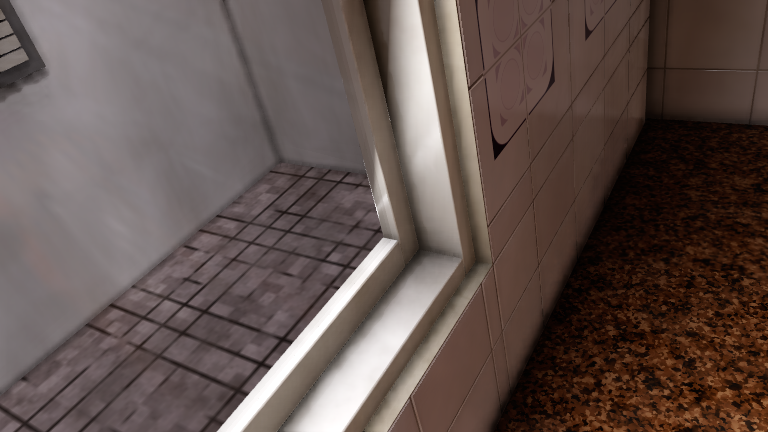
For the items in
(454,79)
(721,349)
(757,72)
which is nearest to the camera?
(454,79)

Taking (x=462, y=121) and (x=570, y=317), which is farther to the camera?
(x=570, y=317)

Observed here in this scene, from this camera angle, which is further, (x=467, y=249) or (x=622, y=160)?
(x=622, y=160)

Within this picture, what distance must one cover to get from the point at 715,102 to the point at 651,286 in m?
0.488

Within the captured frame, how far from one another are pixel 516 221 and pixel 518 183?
0.043 m

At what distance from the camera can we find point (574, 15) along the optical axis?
0.723 m

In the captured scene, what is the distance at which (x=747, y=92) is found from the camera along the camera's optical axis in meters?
1.074

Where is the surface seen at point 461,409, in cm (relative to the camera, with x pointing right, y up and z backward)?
(8.0, -19.9, -61.2)

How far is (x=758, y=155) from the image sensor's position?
101.7cm

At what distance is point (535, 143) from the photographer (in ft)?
2.218

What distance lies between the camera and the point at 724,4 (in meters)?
1.012

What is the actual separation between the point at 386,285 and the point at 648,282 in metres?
0.446

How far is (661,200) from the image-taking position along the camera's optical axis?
3.197 ft

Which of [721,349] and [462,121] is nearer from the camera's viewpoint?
[462,121]

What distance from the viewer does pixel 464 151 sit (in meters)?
0.556

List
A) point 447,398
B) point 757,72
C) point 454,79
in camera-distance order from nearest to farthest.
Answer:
point 454,79, point 447,398, point 757,72

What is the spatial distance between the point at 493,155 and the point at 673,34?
0.707m

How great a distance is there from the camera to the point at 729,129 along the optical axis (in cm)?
109.9

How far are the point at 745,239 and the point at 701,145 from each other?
0.272 m

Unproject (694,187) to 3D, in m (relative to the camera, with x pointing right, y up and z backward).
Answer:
(0.512, 0.047, -0.984)

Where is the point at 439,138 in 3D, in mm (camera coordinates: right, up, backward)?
(49, 69, -530)

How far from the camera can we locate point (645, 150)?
1.101 metres

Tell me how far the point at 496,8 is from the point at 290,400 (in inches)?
15.05
